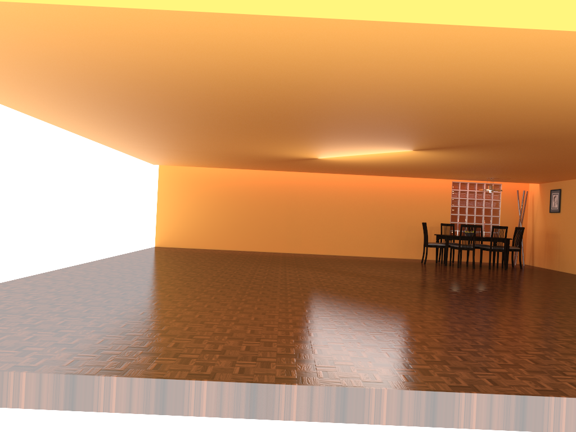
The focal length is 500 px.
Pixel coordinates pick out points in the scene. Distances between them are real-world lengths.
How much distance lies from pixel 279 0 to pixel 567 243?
8.76 m

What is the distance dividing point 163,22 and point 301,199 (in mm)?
8326

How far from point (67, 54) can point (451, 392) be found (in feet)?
9.51

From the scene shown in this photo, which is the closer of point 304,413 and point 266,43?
point 304,413

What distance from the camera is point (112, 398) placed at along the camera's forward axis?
91.2 inches

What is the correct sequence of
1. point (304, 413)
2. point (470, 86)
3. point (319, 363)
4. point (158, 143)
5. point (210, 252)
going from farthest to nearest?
point (210, 252) > point (158, 143) > point (470, 86) > point (319, 363) > point (304, 413)

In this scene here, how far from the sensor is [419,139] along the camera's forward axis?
5.59 metres

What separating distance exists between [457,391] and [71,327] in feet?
7.77

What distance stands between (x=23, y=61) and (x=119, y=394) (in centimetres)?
228

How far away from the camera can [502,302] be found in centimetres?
519

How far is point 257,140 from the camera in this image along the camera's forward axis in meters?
6.21

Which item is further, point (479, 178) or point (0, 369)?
point (479, 178)

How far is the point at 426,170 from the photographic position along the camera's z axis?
8.74 meters

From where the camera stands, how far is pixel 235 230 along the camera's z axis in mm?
10718

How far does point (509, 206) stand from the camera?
35.3 feet

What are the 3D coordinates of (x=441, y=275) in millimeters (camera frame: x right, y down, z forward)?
(2344, 907, 7628)

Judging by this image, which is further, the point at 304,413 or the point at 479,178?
the point at 479,178

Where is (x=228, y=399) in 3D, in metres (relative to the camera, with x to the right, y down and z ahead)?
(-0.28, 0.85, 2.32)

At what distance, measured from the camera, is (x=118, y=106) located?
4.57 m

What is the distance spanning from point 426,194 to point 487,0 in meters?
8.68

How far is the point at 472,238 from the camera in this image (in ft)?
30.7

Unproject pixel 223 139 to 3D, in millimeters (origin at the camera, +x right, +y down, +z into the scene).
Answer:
(-808, -964, 6262)

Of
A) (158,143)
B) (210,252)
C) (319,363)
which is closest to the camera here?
(319,363)
